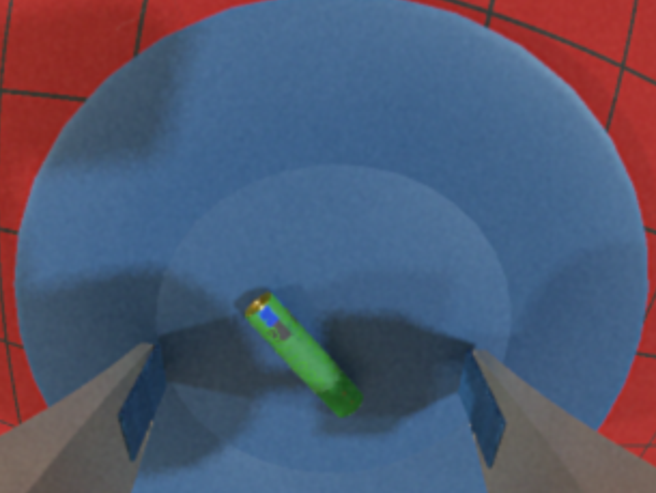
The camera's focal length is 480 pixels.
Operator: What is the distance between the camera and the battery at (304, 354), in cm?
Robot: approx. 13 centimeters
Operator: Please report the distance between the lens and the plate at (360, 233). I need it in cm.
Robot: approx. 13 centimeters
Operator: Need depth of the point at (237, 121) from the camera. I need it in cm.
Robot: approx. 11 centimeters
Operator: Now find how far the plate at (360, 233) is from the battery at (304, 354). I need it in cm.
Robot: approx. 4 centimeters
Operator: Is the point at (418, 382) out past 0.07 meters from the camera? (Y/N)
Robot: Y
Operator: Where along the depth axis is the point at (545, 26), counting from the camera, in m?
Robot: approx. 0.11 meters
